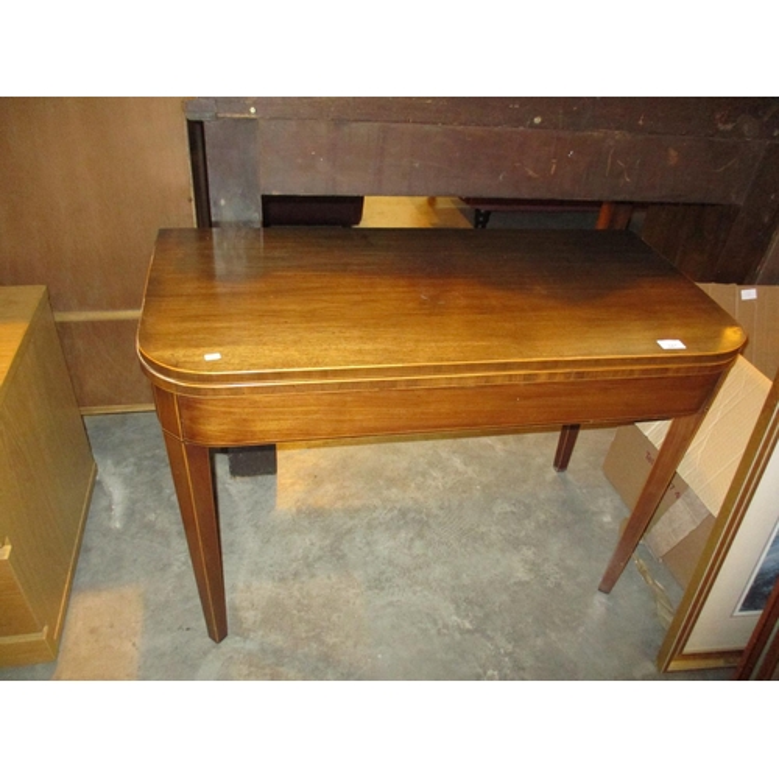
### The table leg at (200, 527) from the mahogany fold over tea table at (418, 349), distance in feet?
1.6 ft

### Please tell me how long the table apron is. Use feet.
3.0 ft

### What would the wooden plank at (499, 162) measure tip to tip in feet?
3.6 ft

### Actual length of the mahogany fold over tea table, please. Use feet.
3.3 ft

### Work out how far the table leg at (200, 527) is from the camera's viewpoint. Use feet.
5.4 ft

